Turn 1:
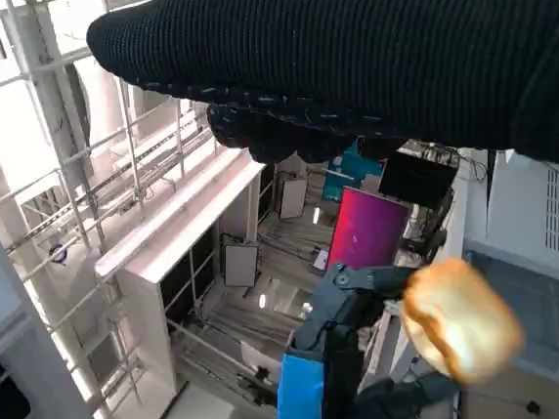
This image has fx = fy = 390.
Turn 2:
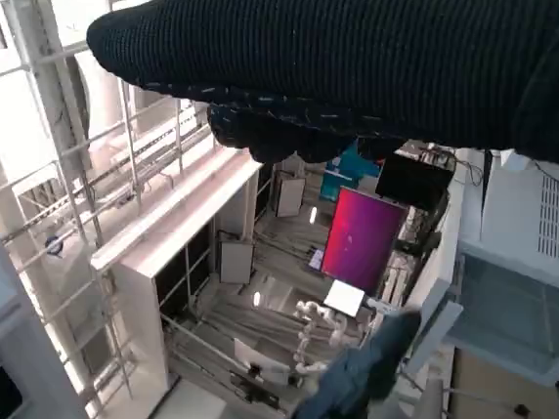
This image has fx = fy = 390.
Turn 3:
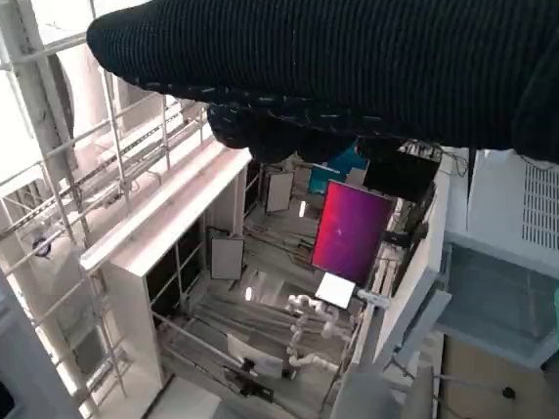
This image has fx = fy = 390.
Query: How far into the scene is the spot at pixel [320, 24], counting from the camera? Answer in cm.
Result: 6 centimetres
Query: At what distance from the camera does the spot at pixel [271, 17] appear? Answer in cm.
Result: 7 centimetres
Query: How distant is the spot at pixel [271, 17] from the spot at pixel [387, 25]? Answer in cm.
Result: 2 centimetres
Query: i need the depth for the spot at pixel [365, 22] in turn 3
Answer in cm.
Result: 6 centimetres
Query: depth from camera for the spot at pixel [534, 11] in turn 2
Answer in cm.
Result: 6 centimetres
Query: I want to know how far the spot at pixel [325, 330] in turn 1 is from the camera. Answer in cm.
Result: 24 centimetres
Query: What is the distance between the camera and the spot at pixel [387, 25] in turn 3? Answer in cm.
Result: 6 centimetres
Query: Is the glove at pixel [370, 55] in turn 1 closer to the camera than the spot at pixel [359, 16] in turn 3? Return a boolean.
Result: false
